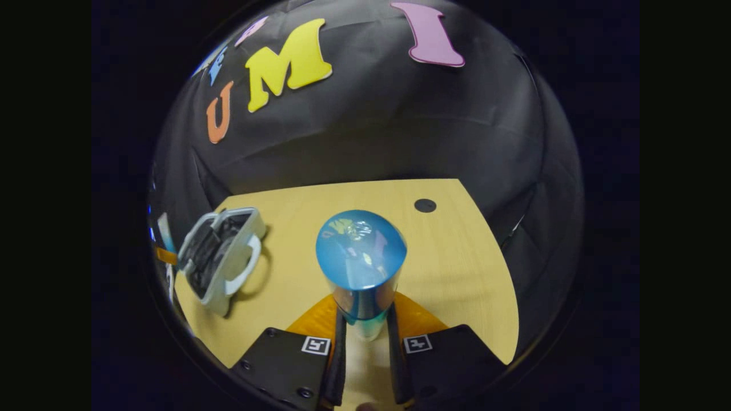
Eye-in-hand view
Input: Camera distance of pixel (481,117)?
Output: 455 mm
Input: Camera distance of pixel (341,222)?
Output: 77 mm
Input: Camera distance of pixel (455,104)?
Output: 442 mm
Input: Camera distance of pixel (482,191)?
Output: 669 mm
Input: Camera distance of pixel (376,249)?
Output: 69 mm
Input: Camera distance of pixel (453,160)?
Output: 591 mm
